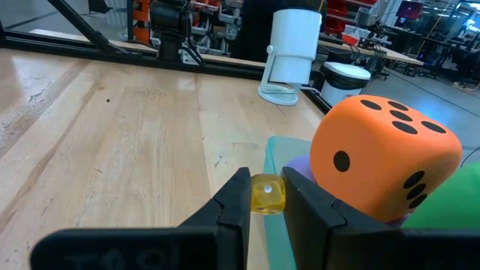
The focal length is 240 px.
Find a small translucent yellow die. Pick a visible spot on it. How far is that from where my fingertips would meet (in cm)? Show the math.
Where the fingertips would meet: at (265, 177), depth ≈ 10.9 cm
Small translucent yellow die: at (267, 183), depth ≈ 9.8 cm
Forward = object depth − fingertip depth = 9.8 − 10.9 = -1.1 cm
Right of the fingertips ≈ 0.0 cm
Down from the fingertips ≈ 0.1 cm
Straight-line distance = √(forward² + right² + down²) = √((-1.1)² + 0.0² + 0.1²) = 1.1 cm
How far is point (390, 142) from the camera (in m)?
0.161
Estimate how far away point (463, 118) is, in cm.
367.0
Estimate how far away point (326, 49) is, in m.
2.355
